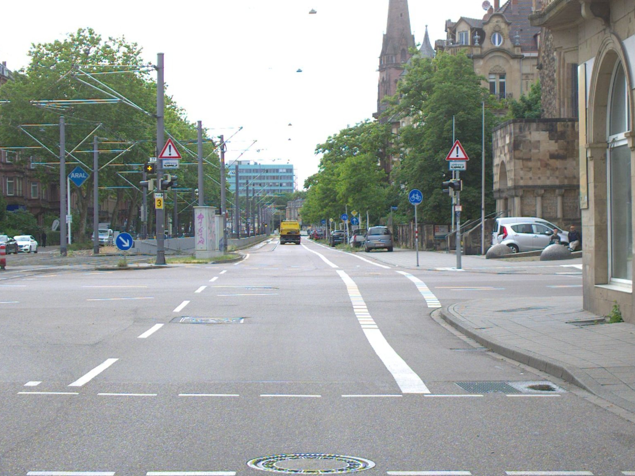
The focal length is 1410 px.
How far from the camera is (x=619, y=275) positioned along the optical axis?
2103 cm

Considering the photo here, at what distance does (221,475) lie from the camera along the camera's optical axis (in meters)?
8.31

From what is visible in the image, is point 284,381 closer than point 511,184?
Yes

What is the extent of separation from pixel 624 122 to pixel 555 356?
646 cm

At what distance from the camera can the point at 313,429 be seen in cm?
1017

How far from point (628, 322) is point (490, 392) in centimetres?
706

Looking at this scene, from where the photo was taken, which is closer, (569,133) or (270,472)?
(270,472)

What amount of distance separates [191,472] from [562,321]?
13197 millimetres

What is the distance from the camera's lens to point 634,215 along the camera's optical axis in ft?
68.9

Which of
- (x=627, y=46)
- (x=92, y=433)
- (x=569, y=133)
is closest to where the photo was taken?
(x=92, y=433)

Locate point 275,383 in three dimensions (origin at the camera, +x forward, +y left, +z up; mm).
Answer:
(13424, 403, -1378)

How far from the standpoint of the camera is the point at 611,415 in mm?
11120

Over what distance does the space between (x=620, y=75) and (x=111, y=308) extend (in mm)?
9875

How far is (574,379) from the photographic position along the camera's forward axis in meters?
13.7

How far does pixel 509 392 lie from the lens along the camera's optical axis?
1272cm

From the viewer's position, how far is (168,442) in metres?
9.52

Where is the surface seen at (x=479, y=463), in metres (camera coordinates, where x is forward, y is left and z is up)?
(8.76, -1.01, -1.39)

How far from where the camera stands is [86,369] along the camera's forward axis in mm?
14469

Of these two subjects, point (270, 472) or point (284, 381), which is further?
point (284, 381)

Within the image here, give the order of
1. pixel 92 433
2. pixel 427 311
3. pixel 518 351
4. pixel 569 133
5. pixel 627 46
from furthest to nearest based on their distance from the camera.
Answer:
1. pixel 569 133
2. pixel 427 311
3. pixel 627 46
4. pixel 518 351
5. pixel 92 433

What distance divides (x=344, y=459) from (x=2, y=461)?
84.1 inches

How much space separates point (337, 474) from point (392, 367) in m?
6.83

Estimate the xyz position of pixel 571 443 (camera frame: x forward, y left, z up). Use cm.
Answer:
(962, -174, -139)
